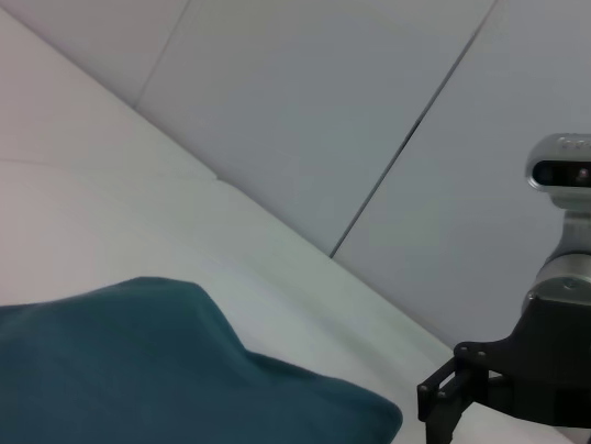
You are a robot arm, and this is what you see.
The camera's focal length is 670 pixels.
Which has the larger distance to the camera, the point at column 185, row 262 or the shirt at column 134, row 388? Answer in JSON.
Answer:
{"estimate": "point at column 185, row 262"}
